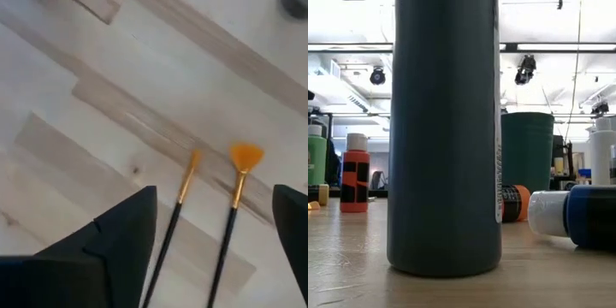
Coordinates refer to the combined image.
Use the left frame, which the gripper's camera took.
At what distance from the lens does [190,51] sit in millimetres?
194

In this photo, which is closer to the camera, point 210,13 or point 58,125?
point 210,13

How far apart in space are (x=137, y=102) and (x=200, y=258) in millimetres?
132

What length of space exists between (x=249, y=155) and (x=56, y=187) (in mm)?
155

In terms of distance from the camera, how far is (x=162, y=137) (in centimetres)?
21.0

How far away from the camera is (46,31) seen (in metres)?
0.21

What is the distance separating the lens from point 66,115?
0.23 m

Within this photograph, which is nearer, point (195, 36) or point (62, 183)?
point (195, 36)

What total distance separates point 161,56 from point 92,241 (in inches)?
6.33

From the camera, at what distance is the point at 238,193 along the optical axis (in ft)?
0.67

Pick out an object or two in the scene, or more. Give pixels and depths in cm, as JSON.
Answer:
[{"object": "fan brush", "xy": [238, 187], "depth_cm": 20.3}]

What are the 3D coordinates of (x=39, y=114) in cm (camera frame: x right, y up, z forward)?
(-8.7, 3.0, 23.0)

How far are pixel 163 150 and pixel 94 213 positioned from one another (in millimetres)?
79

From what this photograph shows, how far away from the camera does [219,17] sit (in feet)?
0.61

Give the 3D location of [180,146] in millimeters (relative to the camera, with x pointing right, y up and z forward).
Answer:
(20, 6, 209)

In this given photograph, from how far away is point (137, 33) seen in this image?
20.0 cm

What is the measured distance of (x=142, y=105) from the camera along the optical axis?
0.686 ft

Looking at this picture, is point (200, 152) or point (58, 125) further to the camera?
point (58, 125)
